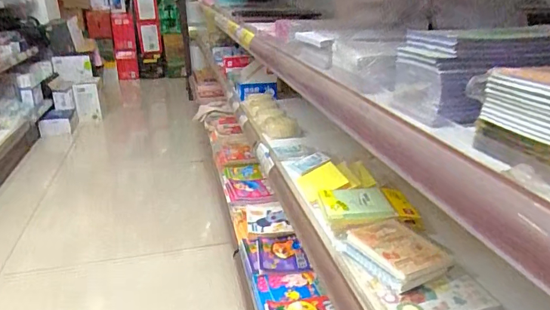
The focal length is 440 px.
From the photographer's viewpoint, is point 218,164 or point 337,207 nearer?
point 337,207

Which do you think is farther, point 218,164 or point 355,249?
point 218,164

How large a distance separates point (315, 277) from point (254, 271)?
0.472 feet

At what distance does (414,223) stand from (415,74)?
34.9 centimetres

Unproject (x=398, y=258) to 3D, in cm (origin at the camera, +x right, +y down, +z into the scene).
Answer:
(15.9, 13.4, 56.4)

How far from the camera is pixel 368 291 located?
21.37 inches

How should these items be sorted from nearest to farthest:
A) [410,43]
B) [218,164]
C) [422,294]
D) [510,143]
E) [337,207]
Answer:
[510,143], [410,43], [422,294], [337,207], [218,164]

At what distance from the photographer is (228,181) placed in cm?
156.3

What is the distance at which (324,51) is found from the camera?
2.231 ft

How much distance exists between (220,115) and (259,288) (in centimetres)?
147.7

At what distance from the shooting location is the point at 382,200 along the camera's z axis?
0.706 metres

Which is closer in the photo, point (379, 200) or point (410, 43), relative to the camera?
point (410, 43)

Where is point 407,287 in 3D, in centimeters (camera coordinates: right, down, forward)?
(16.2, 16.1, 53.5)

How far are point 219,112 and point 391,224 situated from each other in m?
1.818

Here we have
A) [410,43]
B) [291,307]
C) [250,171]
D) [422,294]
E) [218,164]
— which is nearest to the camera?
[410,43]

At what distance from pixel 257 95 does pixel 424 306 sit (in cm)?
108.3

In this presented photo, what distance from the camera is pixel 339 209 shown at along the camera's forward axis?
681mm

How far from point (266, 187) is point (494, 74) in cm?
116.9

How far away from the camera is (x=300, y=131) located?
3.852 ft

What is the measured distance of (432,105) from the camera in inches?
14.90

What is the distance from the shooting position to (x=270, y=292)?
3.066ft

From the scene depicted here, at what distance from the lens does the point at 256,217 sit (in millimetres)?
1220

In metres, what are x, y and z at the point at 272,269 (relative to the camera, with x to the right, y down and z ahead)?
(-0.006, 0.265, 1.014)
